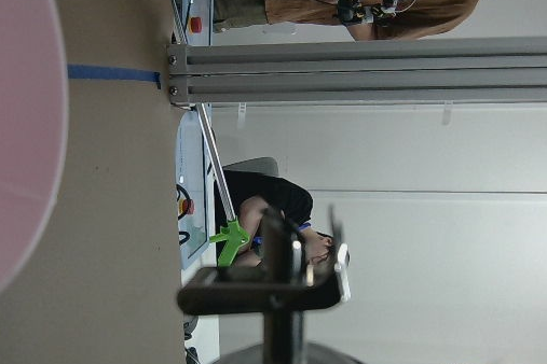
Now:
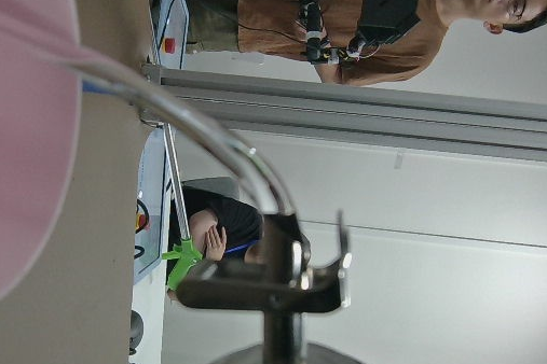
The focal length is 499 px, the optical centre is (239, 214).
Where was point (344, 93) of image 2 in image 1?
[380, 49]
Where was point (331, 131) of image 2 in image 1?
[369, 93]
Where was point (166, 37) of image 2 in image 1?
[192, 16]
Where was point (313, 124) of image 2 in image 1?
[349, 87]
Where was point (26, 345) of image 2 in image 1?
[76, 339]
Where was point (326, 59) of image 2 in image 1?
[360, 19]
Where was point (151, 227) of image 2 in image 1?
[196, 211]
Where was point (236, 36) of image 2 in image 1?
[264, 7]
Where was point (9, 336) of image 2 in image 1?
[57, 332]
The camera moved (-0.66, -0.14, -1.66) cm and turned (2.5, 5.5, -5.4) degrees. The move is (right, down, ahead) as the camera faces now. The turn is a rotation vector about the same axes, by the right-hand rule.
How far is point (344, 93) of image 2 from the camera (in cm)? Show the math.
In image 1: (380, 49)
Lens distortion: small
Corrected for the turn = (380, 49) rotated by (-2.5, -5.5, 5.4) degrees = (341, 88)
Parallax in y = 88 - 93 = -5 px, too small to triangulate
Depth ≈ 55.0 cm
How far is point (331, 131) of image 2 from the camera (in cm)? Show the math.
In image 1: (369, 93)
Lens distortion: small
Corrected for the turn = (369, 93) rotated by (-2.5, -5.5, 5.4) degrees = (327, 128)
Parallax in x = 327 - 331 = -4 px, too small to triangulate
Depth ≈ 56.1 cm
